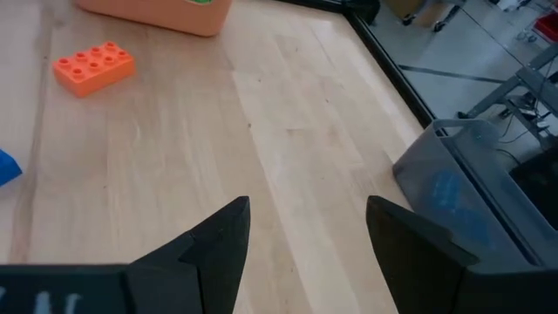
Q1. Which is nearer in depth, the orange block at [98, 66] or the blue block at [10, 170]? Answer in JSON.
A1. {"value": "blue block"}

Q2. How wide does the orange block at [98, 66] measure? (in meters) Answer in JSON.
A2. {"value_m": 0.038}

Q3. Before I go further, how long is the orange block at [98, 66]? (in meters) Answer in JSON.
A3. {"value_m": 0.067}

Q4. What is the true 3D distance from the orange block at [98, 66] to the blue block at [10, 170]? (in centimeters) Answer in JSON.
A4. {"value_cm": 11.7}

